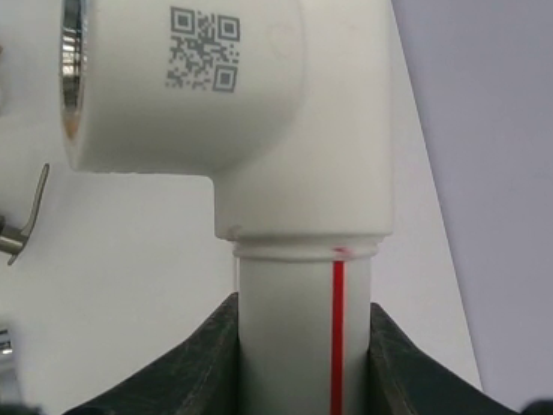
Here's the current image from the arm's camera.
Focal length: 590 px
the spot at [315, 173] range from camera - 0.098 m.
further back: the spot at [92, 393] or the spot at [249, 312] - The spot at [92, 393].
the spot at [495, 396] or the spot at [60, 400] in front - The spot at [60, 400].
deeper of the spot at [5, 189] and the spot at [522, 18] - The spot at [522, 18].
true distance the spot at [5, 189] to the spot at [249, 312] - 0.381 m.
